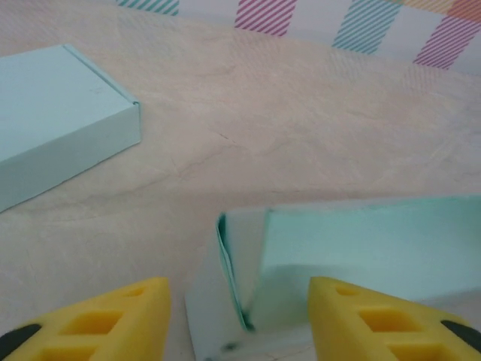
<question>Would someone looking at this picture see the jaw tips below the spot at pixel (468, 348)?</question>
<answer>No.</answer>
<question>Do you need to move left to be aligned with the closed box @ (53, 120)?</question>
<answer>yes</answer>
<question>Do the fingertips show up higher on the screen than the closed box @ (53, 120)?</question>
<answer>No.</answer>
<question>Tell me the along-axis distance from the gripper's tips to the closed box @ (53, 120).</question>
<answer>Roughly 13.1 centimeters ahead of the tips.</answer>
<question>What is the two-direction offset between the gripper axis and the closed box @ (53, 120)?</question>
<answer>Go 12.6 centimeters left and 2.2 centimeters up.</answer>
